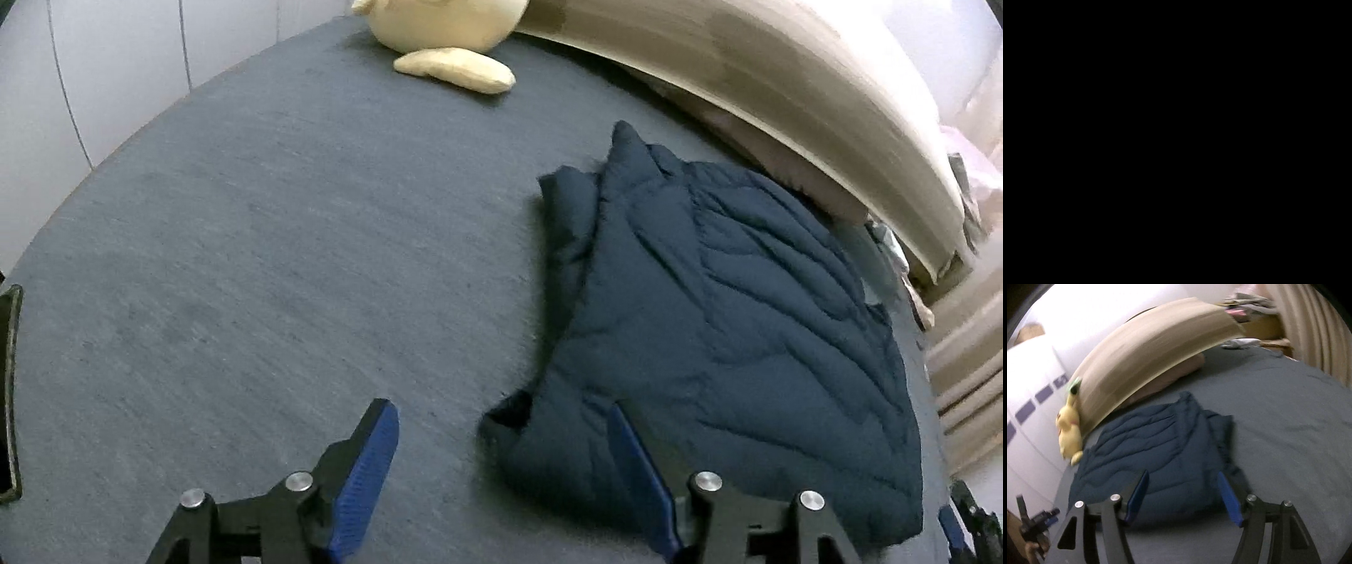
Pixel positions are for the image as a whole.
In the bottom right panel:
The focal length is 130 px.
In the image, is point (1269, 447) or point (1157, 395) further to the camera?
point (1157, 395)

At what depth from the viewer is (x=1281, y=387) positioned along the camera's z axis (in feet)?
1.038

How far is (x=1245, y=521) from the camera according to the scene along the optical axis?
2.36 inches

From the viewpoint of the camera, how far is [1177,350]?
48.1cm

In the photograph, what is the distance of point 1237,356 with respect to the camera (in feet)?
2.064

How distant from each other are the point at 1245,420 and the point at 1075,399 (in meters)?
0.892

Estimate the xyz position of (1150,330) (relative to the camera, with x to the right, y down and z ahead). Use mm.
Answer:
(-134, -459, 445)

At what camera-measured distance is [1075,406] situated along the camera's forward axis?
630 millimetres

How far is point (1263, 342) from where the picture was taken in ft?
2.455

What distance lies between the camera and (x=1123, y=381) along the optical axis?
1.839 feet

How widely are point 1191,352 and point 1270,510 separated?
0.583 m

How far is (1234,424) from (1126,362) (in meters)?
0.518

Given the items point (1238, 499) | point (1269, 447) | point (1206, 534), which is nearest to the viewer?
point (1238, 499)

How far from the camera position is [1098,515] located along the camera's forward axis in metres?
0.061

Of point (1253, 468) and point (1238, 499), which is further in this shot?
point (1253, 468)

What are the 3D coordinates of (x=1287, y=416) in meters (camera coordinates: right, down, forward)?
(0.263, -0.044, 0.246)

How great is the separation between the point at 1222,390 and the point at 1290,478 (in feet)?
1.179
